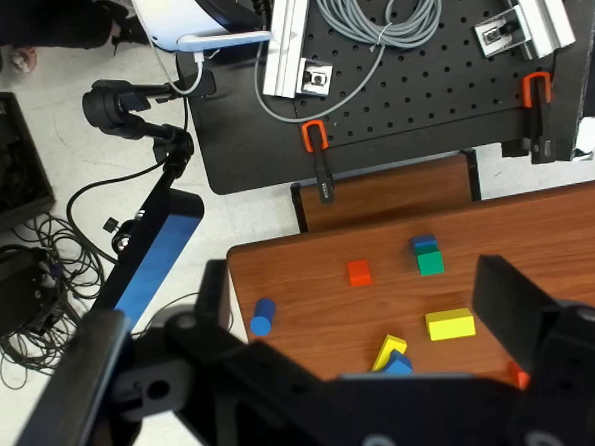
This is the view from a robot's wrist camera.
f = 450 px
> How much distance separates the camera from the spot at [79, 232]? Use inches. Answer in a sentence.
From the look of it, the spot at [79, 232] is 60.7 inches from the camera.
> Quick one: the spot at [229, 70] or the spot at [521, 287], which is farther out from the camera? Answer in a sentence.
Of the spot at [521, 287] and the spot at [229, 70], the one sitting further away is the spot at [229, 70].
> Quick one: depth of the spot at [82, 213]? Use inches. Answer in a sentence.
The camera is separated from the spot at [82, 213] by 60.8 inches.
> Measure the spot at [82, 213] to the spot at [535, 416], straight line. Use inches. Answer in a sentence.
The real-world distance between the spot at [82, 213] and the spot at [535, 416] is approximately 65.6 inches.
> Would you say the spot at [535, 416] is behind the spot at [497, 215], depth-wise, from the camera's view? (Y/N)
N.
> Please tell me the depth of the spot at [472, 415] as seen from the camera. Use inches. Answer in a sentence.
The distance from the camera to the spot at [472, 415] is 3.4 inches.
